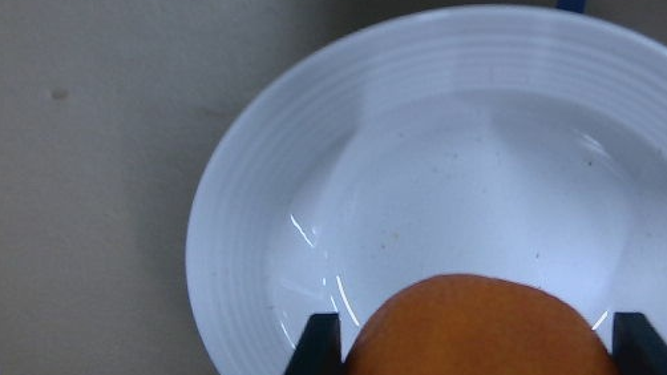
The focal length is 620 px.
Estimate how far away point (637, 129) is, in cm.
20.3
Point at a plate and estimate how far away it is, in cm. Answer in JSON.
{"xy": [541, 148], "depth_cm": 22.6}
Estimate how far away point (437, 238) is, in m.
0.250
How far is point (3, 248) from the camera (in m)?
0.271
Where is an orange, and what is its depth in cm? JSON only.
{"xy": [464, 357], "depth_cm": 13.0}
